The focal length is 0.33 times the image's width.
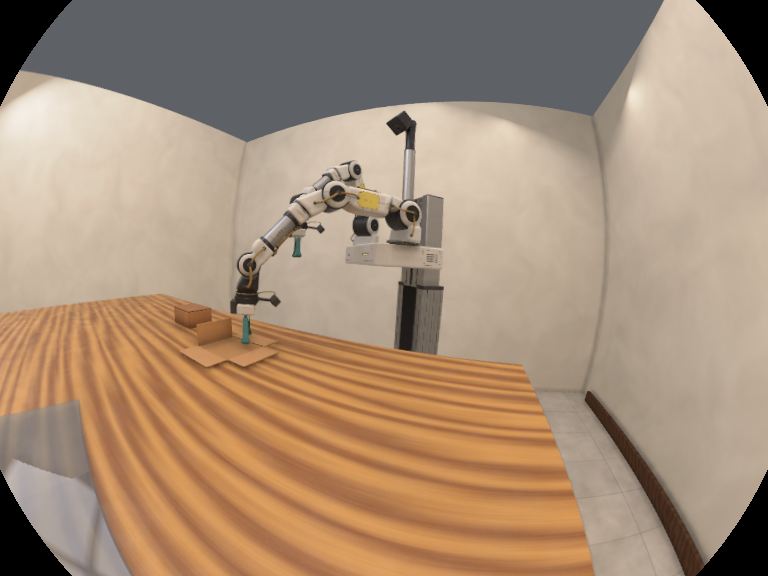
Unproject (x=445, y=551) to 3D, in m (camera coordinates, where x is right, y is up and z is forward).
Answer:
(0.054, -0.232, 0.135)

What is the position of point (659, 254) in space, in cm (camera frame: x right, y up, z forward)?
(161.1, 19.6, 85.9)

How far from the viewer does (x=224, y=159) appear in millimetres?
2445

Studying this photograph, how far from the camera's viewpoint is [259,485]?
19.6 cm

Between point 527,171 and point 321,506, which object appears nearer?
point 321,506

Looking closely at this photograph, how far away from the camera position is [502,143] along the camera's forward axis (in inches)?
69.84

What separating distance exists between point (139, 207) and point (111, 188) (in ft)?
1.248

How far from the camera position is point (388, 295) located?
87.06 inches

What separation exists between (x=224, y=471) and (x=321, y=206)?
0.652 m

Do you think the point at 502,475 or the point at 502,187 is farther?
the point at 502,187

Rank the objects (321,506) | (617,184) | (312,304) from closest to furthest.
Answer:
(321,506)
(617,184)
(312,304)

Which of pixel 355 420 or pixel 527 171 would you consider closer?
pixel 355 420

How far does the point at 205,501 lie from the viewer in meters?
0.148

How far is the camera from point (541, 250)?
1760 mm

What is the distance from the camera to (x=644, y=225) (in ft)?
3.276

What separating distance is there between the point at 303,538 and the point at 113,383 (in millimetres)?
467

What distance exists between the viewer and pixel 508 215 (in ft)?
5.998

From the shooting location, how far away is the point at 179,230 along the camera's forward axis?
2.071 m

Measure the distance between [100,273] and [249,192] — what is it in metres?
1.983

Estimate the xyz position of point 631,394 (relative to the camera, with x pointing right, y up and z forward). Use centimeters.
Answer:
(156.8, -67.5, 97.4)

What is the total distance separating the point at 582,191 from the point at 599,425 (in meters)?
1.832

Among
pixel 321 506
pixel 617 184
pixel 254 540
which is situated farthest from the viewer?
pixel 617 184

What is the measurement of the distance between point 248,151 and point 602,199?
12.958 ft
